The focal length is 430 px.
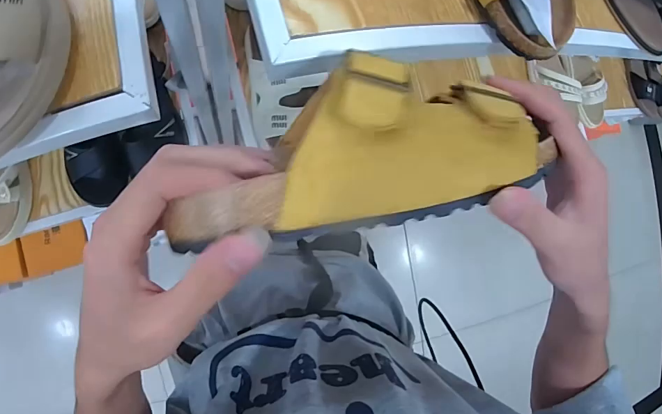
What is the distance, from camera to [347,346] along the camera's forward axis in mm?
384

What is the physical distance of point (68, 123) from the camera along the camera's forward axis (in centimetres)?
21.5

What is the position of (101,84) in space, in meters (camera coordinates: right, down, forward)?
(-0.130, -0.075, 0.217)

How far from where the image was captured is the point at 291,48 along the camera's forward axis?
0.239m

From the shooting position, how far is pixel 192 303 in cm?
18.1

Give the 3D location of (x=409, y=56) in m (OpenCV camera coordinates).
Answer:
(0.055, -0.103, 0.278)

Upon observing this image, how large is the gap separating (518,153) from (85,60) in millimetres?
248

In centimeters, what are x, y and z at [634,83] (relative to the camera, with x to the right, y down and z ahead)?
(72.6, -31.3, 80.0)

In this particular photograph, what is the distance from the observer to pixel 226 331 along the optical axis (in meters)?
0.468

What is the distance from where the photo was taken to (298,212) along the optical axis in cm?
19.2

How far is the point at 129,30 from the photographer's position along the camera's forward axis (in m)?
0.225

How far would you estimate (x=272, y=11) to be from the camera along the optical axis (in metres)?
0.240

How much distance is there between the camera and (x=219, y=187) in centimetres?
19.0
